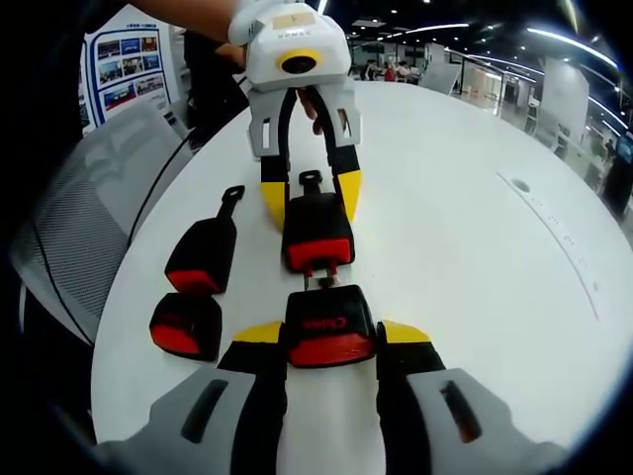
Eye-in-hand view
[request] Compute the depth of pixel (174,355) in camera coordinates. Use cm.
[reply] 10.8 cm
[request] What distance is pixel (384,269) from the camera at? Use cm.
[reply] 15.7 cm
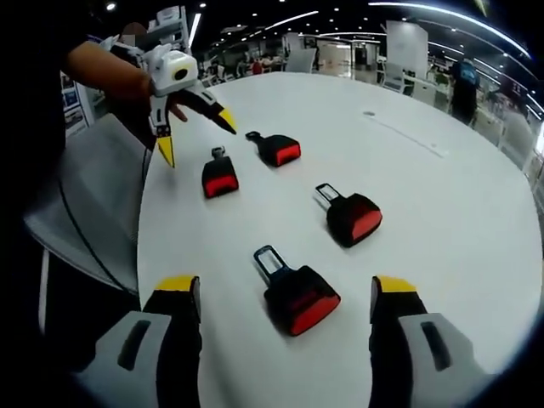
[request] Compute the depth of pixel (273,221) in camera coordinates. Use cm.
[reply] 21.8 cm
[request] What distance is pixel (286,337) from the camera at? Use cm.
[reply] 12.2 cm
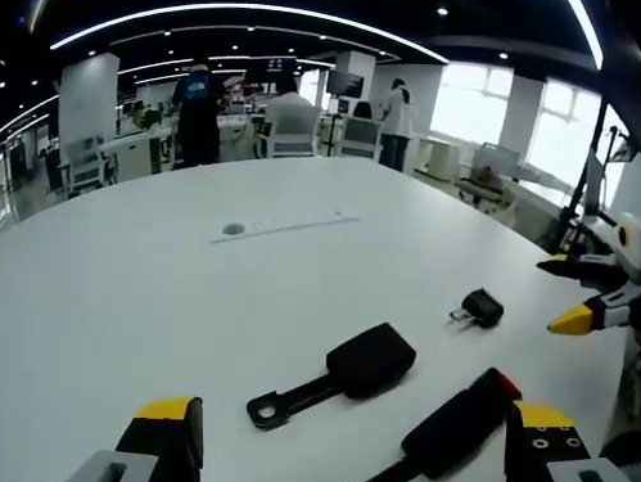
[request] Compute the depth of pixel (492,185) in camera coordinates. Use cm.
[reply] 239.0 cm
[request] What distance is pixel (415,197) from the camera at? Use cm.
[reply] 75.5 cm
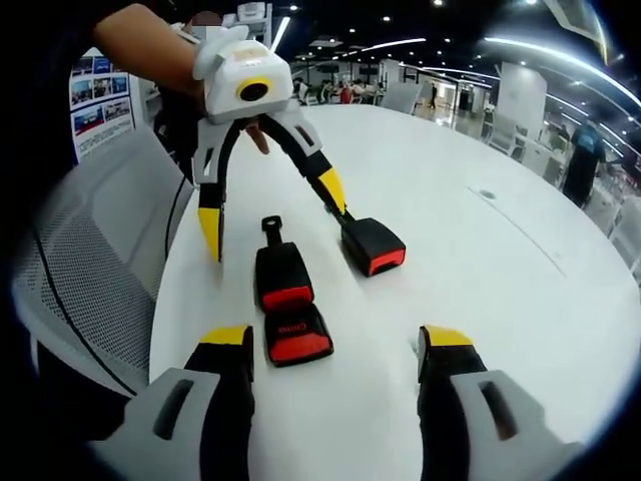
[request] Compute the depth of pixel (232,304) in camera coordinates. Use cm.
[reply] 19.9 cm
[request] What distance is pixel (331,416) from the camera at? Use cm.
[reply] 11.8 cm
